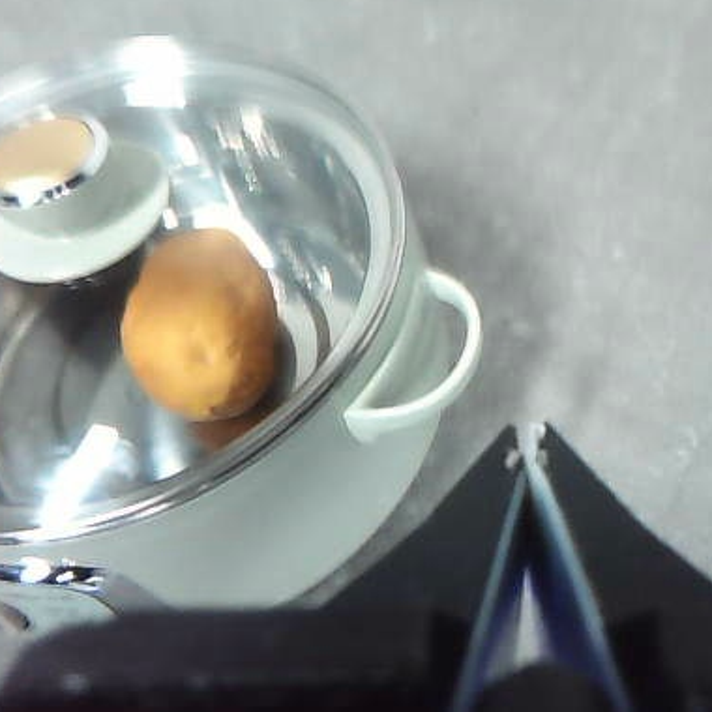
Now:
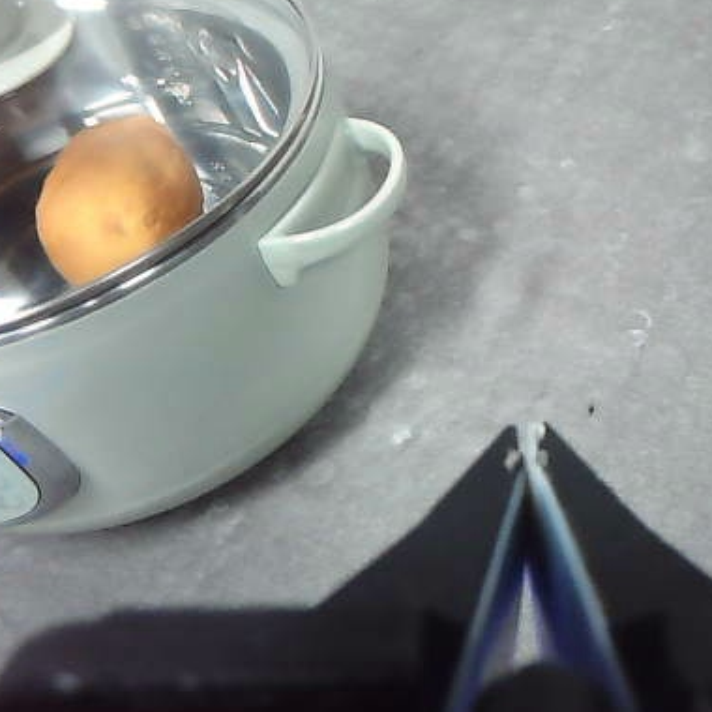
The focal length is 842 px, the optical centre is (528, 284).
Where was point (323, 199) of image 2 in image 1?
[402, 360]
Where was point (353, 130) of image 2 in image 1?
[431, 282]
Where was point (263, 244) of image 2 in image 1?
[349, 415]
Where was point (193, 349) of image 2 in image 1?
[280, 509]
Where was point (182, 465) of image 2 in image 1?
[260, 592]
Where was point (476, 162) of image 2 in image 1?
[530, 244]
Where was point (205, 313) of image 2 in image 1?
[293, 481]
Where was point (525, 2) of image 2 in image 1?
[582, 59]
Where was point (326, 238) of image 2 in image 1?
[409, 415]
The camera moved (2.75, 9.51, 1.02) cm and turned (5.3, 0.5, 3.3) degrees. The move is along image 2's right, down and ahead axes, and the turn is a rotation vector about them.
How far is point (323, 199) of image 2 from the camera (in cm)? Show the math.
Same point in image 1: (402, 360)
Lens distortion: small
Corrected for the turn = (402, 360) rotated by (-5.3, -0.5, -3.3) degrees = (400, 447)
Disparity in y = 447 - 199 = 248 px
Pixels from centre = 447 - 284 = 163 px
Depth = (focal length * move down - pixels from centre * move ahead) / disparity = (842 * 9.51 - 163 * 1.02) / 248 = (8007.42 - 166.26) / 248 = 7841.16 / 248 = 31.6 cm
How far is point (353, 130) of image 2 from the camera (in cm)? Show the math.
Same point in image 1: (431, 282)
Lens distortion: small
Corrected for the turn = (431, 282) rotated by (-5.3, -0.5, -3.3) degrees = (425, 366)
Disparity in y = 366 - 130 = 236 px
Pixels from centre = 366 - 284 = 82 px
Depth = (focal length * move down - pixels from centre * move ahead) / disparity = (842 * 9.51 - 82 * 1.02) / 236 = (8007.42 - 83.64) / 236 = 7923.78 / 236 = 33.6 cm
